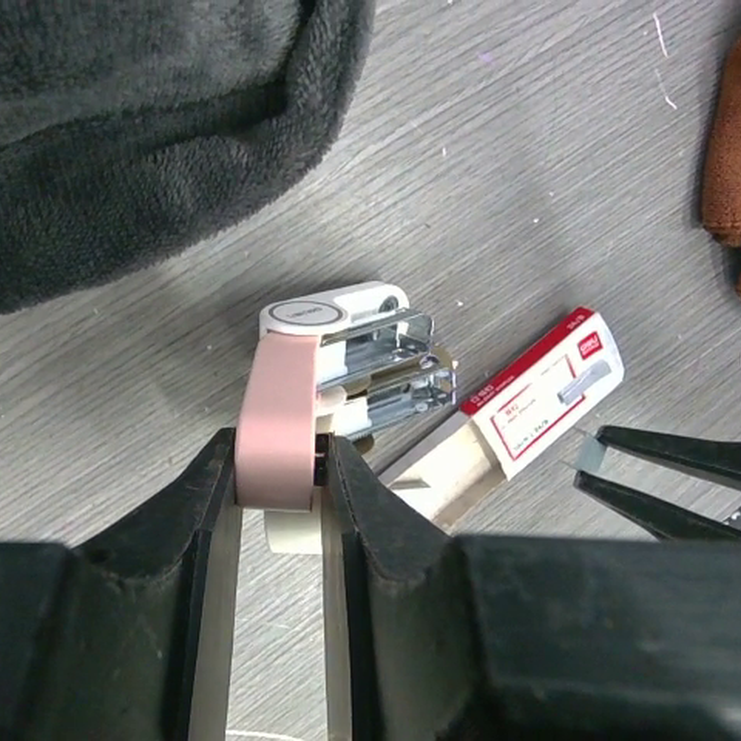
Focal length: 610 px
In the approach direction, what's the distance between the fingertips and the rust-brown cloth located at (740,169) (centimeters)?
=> 14.1 cm ahead.
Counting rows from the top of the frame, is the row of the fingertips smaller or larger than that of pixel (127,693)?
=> The row number is smaller for the fingertips.
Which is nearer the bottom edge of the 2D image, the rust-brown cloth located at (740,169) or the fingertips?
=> The fingertips are nearer the bottom of the 2D image than the rust-brown cloth located at (740,169).
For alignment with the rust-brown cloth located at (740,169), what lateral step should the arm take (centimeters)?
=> 18.9 cm right or so.
